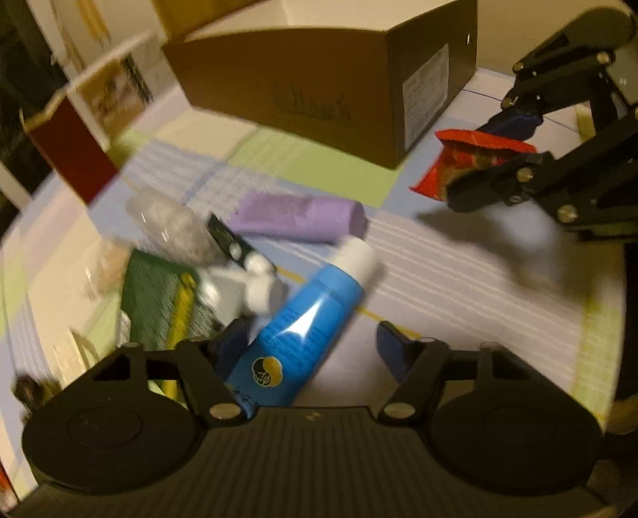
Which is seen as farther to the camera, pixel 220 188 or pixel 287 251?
pixel 220 188

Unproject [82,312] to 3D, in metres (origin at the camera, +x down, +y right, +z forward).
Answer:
(0.058, -0.225, 0.223)

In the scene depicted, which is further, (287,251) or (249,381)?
(287,251)

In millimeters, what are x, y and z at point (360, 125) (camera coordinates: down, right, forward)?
(-101, 37, 216)

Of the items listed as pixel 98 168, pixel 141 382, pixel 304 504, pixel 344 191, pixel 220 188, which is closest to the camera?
pixel 304 504

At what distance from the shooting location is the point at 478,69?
31.3 cm

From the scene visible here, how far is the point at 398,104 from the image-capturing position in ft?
0.605

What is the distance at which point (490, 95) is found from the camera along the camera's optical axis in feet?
0.901

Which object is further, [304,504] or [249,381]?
[249,381]

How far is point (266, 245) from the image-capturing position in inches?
8.58

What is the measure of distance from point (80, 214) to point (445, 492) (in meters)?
0.449

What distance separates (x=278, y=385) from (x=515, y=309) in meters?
0.150

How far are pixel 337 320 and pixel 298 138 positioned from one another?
0.660 ft

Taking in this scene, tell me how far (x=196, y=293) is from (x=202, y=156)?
0.199 meters

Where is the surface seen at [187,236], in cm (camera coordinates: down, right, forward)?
(-1.1, -8.0, 17.8)

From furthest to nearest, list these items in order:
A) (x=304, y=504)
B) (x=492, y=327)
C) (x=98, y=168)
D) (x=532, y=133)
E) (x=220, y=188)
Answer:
(x=98, y=168) → (x=220, y=188) → (x=492, y=327) → (x=532, y=133) → (x=304, y=504)

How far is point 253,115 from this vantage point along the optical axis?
0.307 m

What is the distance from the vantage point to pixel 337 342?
0.168m

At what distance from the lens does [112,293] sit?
0.227m

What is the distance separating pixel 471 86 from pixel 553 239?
233mm

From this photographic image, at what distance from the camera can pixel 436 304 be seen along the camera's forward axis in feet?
0.548

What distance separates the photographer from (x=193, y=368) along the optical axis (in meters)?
0.078

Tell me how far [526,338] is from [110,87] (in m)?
0.612
